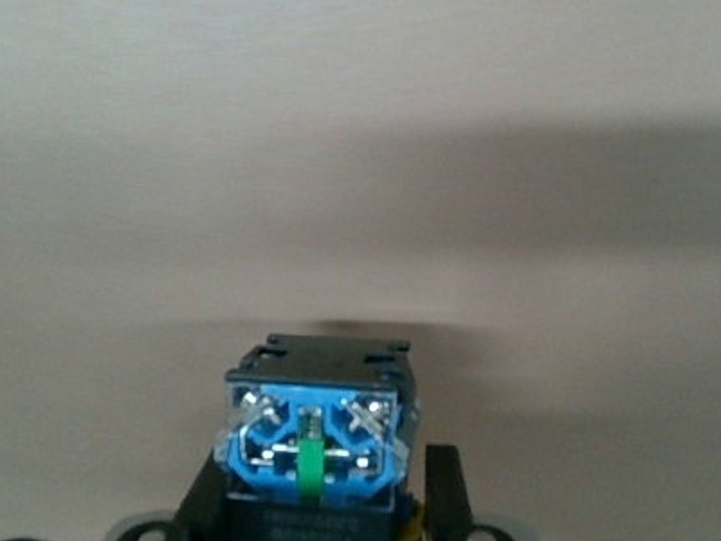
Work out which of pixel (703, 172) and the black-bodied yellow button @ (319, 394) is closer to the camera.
black-bodied yellow button @ (319, 394)
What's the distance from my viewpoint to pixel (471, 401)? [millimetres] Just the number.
182
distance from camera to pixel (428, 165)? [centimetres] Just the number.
16.6
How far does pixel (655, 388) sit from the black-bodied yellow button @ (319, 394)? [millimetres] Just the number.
93
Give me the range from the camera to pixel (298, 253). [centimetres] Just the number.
17.7
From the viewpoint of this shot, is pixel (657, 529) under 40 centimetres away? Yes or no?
yes
